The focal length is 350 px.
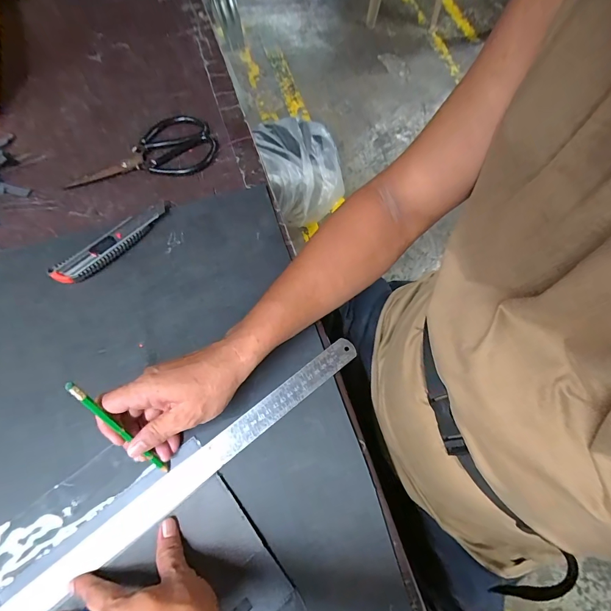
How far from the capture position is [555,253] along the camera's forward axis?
0.232 metres

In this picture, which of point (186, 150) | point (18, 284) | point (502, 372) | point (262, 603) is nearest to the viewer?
point (502, 372)

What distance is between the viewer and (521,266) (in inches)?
10.27

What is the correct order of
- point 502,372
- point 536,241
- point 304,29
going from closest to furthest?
point 536,241, point 502,372, point 304,29

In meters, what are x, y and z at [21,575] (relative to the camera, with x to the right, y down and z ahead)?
(-0.267, 0.254, 0.328)

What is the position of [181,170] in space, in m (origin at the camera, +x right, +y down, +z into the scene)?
(-0.181, -0.197, 0.509)

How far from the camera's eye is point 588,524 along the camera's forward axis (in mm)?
257

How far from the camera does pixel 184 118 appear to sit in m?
0.545

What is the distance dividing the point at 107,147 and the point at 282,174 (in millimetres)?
754

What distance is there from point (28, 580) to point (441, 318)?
0.460 meters

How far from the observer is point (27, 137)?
53.8 cm

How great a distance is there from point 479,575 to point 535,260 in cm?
39.2

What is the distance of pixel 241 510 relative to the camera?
351 mm

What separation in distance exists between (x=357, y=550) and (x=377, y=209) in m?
0.356

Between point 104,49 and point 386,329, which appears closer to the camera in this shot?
point 386,329

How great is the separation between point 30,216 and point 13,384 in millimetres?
235

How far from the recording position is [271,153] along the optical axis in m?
1.251

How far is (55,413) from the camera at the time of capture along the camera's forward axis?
1.247 ft

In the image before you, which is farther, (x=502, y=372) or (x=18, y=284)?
(x=18, y=284)

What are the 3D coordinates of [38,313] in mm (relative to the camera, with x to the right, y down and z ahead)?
(-330, 10, 433)

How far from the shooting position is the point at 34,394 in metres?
0.391

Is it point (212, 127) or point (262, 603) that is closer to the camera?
point (262, 603)

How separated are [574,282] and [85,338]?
0.481 metres
